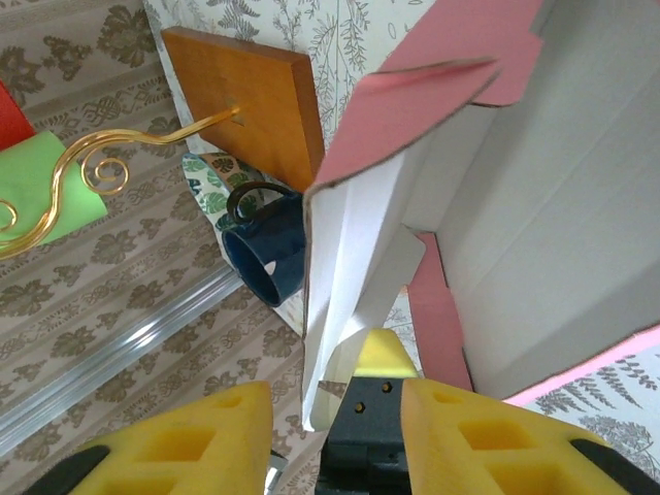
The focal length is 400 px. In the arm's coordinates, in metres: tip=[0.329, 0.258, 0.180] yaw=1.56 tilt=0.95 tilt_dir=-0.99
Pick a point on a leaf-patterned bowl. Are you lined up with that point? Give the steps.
Leaf-patterned bowl: at (207, 190)
Spot straight below the gripper: (642, 118)
Error right in the image: about -0.352 m
Error up in the image: about -0.251 m
Image right, in the arm's axes = (cos(yaw), sin(yaw)) = (cos(1.56), sin(1.56)) = (0.011, 1.000)
Image up, in the arm's axes = (-sin(yaw), cos(yaw)) = (-1.000, 0.011)
Move = error right * image right + error up * image up = -0.352 * (0.011, 1.000) + (-0.251) * (-1.000, 0.011) = (0.247, -0.355) m
Goal = tip + move = (0.329, 0.258) + (0.247, -0.355) = (0.576, -0.097) m
Length of the move = sqrt(0.247^2 + (-0.355)^2) = 0.432 m
Lined up (within 0.02 m)? 0.432 >= 0.02, so no
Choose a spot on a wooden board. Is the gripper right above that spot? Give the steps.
Wooden board: at (223, 72)
Spot straight below the gripper: (642, 118)
Error right in the image: about -0.296 m
Error up in the image: about -0.086 m, ignoring height (the point only appears above the landing spot because of the viewpoint)
Image right, in the arm's axes = (cos(yaw), sin(yaw)) = (cos(1.56), sin(1.56)) = (0.011, 1.000)
Image up, in the arm's axes = (-sin(yaw), cos(yaw)) = (-1.000, 0.011)
Move = error right * image right + error up * image up = -0.296 * (0.011, 1.000) + (-0.086) * (-1.000, 0.011) = (0.083, -0.297) m
Goal = tip + move = (0.329, 0.258) + (0.083, -0.297) = (0.412, -0.039) m
Length of the move = sqrt(0.083^2 + (-0.297)^2) = 0.308 m
Lined up (within 0.02 m)? 0.308 >= 0.02, so no
